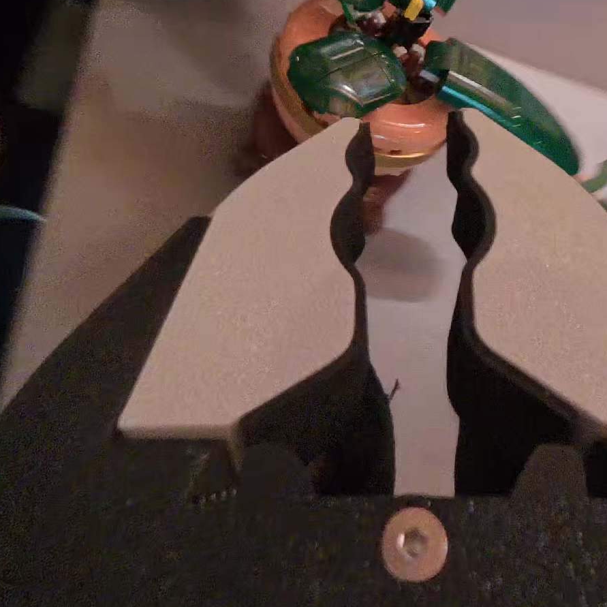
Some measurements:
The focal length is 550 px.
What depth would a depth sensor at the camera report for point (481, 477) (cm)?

23.1 centimeters.

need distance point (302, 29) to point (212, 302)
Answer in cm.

14.8 centimeters.

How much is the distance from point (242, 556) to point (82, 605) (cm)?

1.3 centimeters.

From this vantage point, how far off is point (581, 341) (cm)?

7.0 centimeters.

